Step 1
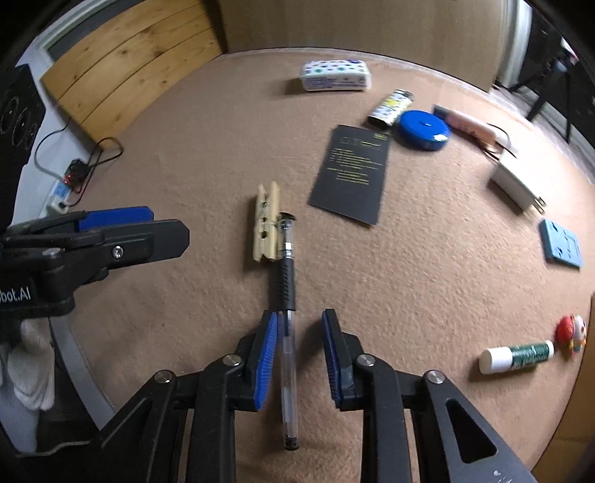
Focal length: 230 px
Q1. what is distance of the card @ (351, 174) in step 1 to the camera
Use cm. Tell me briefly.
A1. Maybe 16.1 centimeters.

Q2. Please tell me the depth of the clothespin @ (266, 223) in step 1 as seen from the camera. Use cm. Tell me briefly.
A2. Somewhere near 14.5 centimeters.

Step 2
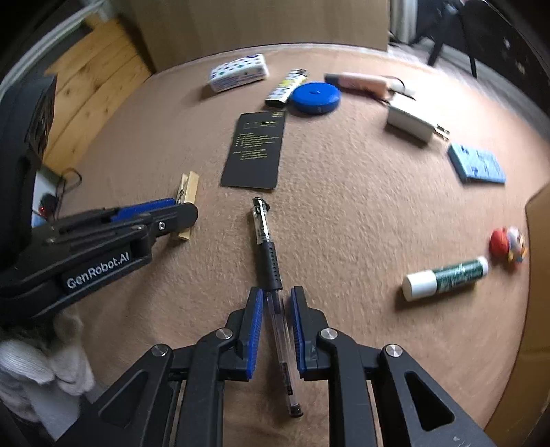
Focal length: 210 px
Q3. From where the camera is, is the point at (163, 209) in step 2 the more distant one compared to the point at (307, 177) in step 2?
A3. no

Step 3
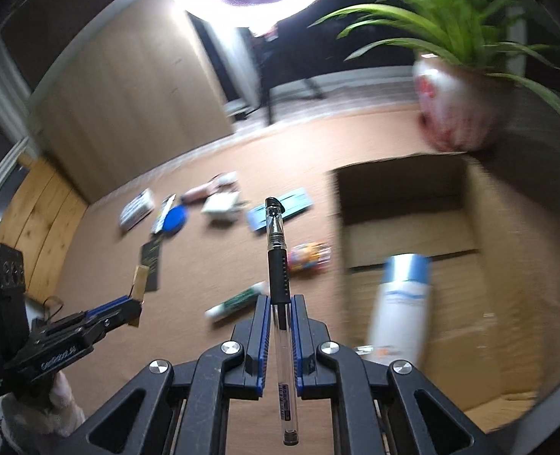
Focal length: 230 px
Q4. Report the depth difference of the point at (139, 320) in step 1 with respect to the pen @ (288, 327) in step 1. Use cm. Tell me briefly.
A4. by 2.5 centimeters

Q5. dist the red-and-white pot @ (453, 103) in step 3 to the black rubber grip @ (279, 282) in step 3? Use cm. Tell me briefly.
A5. It comes to 30.1 centimeters.

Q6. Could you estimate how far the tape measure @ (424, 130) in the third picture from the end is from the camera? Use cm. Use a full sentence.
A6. The camera is 15.4 centimeters from the tape measure @ (424, 130) in the third picture from the end.

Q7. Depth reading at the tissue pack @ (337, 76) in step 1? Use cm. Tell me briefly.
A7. Estimated at 19.1 centimeters.

